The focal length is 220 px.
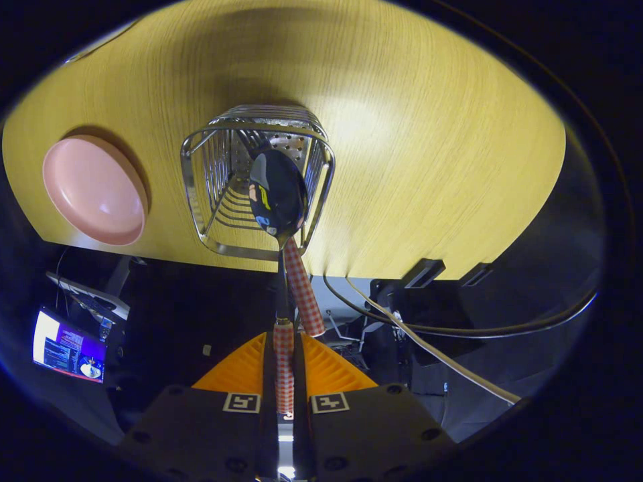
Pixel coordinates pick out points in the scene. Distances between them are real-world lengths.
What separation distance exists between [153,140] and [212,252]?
20.5 centimetres

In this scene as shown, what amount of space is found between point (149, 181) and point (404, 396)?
30.8cm

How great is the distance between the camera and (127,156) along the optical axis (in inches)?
6.26

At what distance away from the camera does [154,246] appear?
278 millimetres

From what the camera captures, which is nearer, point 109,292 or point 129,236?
point 129,236

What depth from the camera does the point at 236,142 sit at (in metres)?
0.167

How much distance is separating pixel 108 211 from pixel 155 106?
0.661 ft

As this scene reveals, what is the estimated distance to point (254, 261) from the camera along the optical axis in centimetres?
32.0

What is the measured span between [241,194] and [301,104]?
0.124m

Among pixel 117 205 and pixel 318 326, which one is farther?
pixel 117 205

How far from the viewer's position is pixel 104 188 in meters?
0.174

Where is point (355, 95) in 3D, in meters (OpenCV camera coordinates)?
(0.035, -0.142, 0.146)

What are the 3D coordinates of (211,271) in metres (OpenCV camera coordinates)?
(-0.197, 0.063, 0.356)

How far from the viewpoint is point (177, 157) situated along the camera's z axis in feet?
0.580

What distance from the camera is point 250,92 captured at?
13.8cm

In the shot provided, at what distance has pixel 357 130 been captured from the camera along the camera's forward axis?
175 mm

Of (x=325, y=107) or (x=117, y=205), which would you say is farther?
(x=117, y=205)
